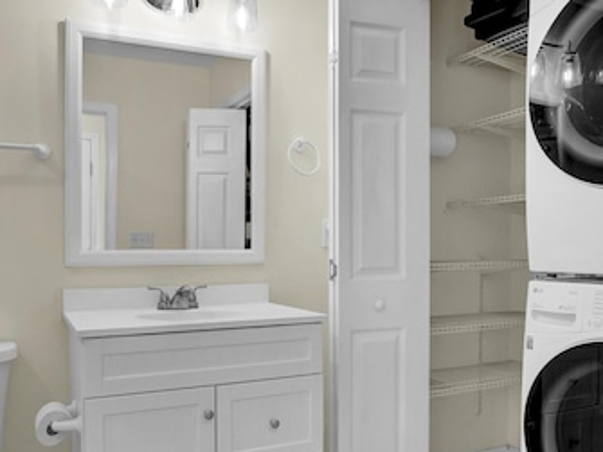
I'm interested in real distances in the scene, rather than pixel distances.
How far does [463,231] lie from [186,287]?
4.89ft

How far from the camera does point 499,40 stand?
260 cm

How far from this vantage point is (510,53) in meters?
2.67

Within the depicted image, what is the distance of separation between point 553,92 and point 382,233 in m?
0.73

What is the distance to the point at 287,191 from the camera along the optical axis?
245 cm

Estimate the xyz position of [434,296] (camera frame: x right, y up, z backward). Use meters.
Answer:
(0.63, -0.34, -2.78)

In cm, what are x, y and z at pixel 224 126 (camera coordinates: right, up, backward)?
(-33, 41, -232)

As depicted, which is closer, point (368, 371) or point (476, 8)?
point (368, 371)

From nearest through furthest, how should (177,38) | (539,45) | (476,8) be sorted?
(539,45)
(177,38)
(476,8)

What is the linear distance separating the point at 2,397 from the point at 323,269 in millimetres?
1386

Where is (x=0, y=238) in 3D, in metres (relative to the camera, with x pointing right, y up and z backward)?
(-1.07, -0.04, -1.89)

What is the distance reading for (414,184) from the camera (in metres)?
2.24

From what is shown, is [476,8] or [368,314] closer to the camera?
[368,314]

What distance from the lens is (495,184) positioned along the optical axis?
9.82 feet

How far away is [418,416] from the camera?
221cm

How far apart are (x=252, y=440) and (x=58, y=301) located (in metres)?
0.87

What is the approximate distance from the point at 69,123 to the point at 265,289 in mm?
1026

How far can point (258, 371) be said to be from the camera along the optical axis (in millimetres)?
1797

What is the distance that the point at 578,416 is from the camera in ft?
5.64

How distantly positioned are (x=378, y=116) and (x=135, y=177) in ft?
3.18

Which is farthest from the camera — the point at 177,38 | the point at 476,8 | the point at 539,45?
the point at 476,8

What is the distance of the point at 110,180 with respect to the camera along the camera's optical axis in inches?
82.1
